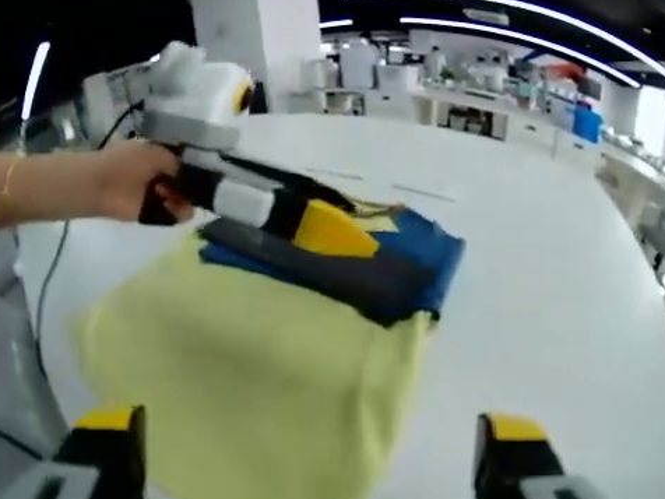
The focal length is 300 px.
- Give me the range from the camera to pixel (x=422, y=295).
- About 27.6 cm from the camera.
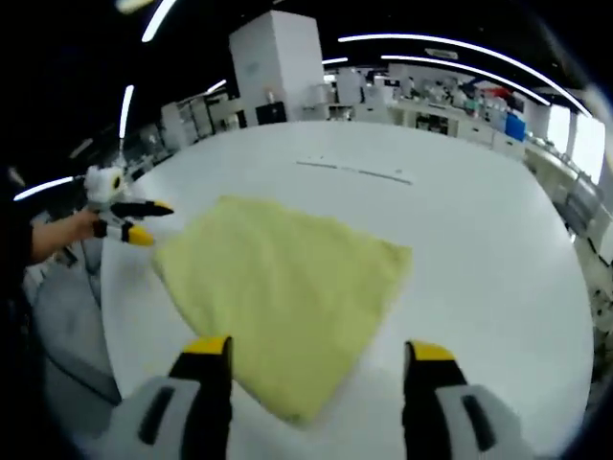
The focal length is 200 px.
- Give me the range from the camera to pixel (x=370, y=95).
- About 173.6 cm from the camera.
